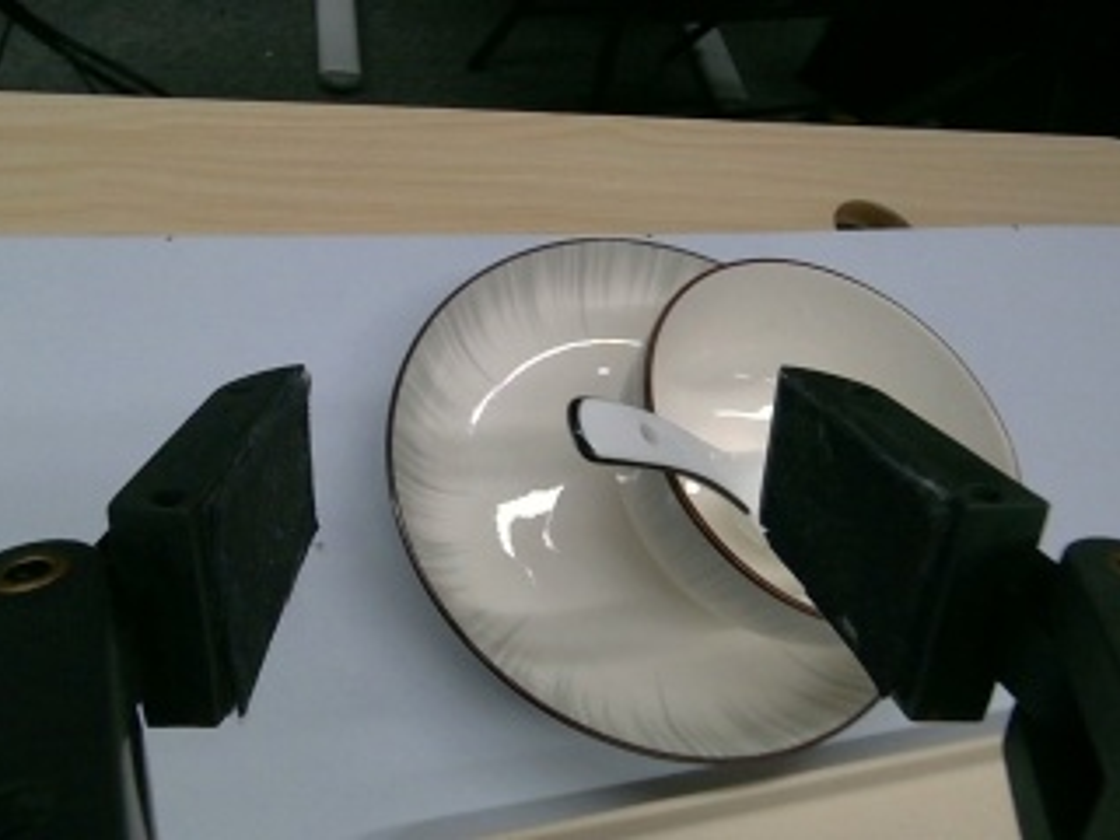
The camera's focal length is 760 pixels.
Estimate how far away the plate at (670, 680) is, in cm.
24.2
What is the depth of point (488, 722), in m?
0.222
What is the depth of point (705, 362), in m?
0.245
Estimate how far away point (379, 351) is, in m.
0.279
